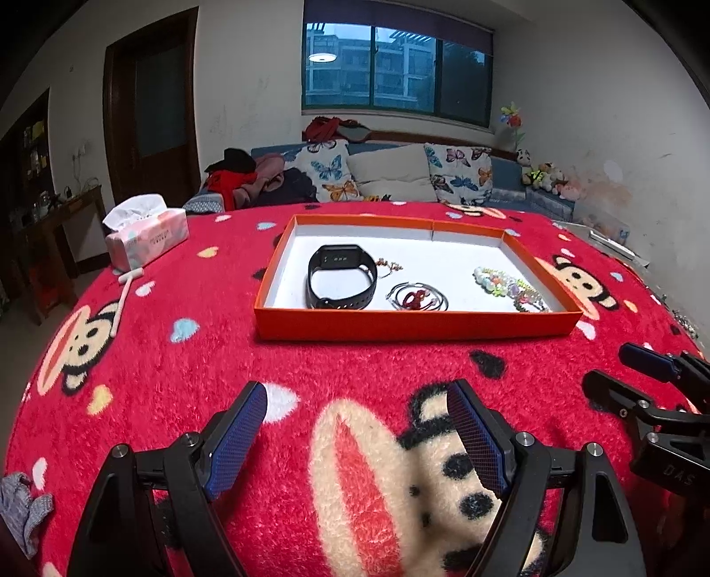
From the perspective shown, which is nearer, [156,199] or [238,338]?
[238,338]

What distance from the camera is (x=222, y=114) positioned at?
55.89 inches

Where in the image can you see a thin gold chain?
(390, 265)

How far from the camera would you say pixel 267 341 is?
0.669ft

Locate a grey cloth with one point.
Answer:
(22, 505)

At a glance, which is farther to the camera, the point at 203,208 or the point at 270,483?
the point at 203,208

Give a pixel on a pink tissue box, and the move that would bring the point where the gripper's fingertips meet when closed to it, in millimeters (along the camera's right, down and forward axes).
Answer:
(147, 233), offset (-293, -141, 159)

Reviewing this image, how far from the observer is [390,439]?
145 mm

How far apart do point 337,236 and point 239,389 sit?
24.2 centimetres

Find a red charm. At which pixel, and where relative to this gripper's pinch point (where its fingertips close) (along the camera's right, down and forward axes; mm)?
[416,299], offset (57, -43, 119)

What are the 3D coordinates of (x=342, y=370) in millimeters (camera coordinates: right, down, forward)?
(-9, 43, 186)

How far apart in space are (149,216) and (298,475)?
1.337ft

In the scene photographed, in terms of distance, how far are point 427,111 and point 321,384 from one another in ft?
10.135

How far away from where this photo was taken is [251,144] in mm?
1622

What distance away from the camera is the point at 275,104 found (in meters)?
1.489

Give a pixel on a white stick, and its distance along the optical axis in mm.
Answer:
(124, 301), 236 mm

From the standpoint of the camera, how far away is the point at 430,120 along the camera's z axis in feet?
7.171

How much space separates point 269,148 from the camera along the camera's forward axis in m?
1.592

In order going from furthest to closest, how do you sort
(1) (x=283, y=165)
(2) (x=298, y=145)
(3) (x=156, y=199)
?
(2) (x=298, y=145) → (1) (x=283, y=165) → (3) (x=156, y=199)

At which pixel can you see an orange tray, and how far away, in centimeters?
(416, 328), 20.0 centimeters

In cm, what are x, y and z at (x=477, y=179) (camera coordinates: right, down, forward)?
(92.9, -98.5, 177.5)

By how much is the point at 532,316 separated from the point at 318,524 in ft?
0.717

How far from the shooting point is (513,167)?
74.76 inches
